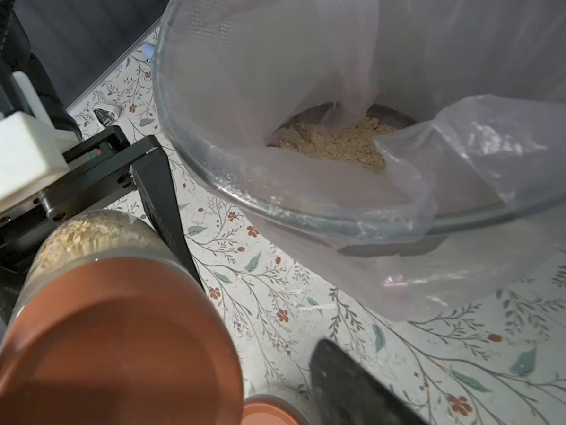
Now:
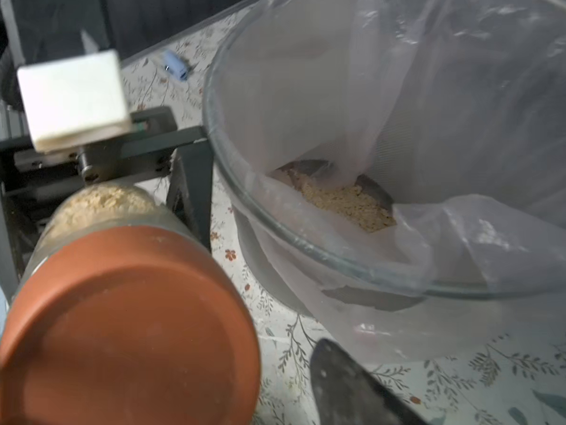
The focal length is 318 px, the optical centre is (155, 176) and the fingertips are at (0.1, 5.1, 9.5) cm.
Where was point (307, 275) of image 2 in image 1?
[310, 241]
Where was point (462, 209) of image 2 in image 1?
[455, 120]
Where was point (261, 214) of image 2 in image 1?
[229, 196]
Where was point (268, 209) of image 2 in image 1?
[237, 187]
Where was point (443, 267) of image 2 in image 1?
[456, 193]
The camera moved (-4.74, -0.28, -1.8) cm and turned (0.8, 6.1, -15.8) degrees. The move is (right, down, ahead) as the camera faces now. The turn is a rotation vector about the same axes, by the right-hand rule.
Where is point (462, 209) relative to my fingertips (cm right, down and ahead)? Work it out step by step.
Same point in image 1: (455, 120)
Lens distortion: small
Corrected for the turn = (455, 120) rotated by (-0.8, -6.1, 15.8) degrees = (400, 201)
Disparity in x = 400 - 462 = -62 px
Pixels from centre = 400 - 155 = 245 px
Depth = (focal length * move right - pixels from centre * move ahead) / disparity = (318 * (-4.74) - 245 * (-1.8)) / (-62) = (-1507.32 - (-441)) / (-62) = -1066.32 / (-62) = 17.2 cm
Right of the camera = (x - centre x) * depth / focal length = (462 - 155) * 17.2 / 318 = 16.6 cm
Down from the camera = (y - centre y) * depth / focal length = (209 - 176) * 17.2 / 318 = 1.8 cm
Offset = (right, down, depth) - fingertips = (16.6, 1.8, 17.2) - (0.1, 5.1, 9.5) = (16.5, -3.3, 7.7) cm
Between the fingers? no
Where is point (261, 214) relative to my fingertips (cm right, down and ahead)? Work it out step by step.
Same point in image 1: (229, 196)
Lens distortion: small
Corrected for the turn = (229, 196) rotated by (-0.8, -6.1, 15.8) degrees = (186, 215)
Disparity in x = 186 - 261 = -75 px
Pixels from centre = 186 - 155 = 31 px
Depth = (focal length * move right - pixels from centre * move ahead) / disparity = (318 * (-4.74) - 31 * (-1.8)) / (-75) = (-1507.32 - (-55.8)) / (-75) = -1451.52 / (-75) = 19.4 cm
Right of the camera ~ 6.5 cm
Down from the camera ~ 2.1 cm
Offset = (right, down, depth) - fingertips = (6.5, 2.1, 19.4) - (0.1, 5.1, 9.5) = (6.4, -3.0, 9.9) cm
Between the fingers? no
